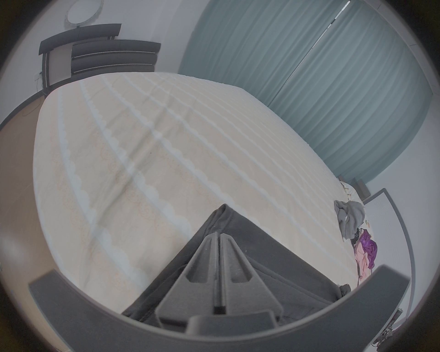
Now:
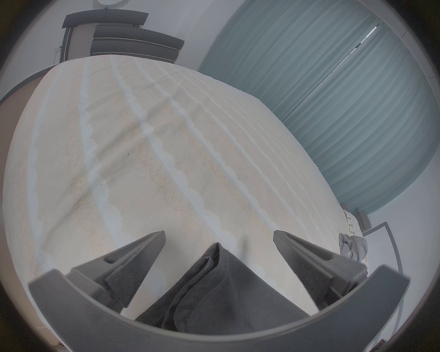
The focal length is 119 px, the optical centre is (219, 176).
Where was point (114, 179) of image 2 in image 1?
[146, 170]
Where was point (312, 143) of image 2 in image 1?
[301, 122]
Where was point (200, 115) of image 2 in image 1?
[192, 117]
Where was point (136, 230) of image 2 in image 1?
[167, 197]
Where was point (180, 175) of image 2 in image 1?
[188, 162]
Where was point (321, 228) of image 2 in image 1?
[311, 194]
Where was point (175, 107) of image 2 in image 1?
[172, 114]
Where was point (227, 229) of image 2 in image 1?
[226, 192]
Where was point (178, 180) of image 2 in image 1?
[187, 165]
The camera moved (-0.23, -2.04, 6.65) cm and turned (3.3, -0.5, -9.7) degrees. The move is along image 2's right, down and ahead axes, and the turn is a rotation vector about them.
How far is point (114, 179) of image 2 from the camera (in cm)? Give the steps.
In image 1: (146, 170)
Lens distortion: too large to triangulate
Depth by eye ≈ 9.1 cm
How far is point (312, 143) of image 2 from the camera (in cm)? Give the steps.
In image 1: (301, 122)
Lens distortion: too large to triangulate
Depth by eye ≈ 111.0 cm
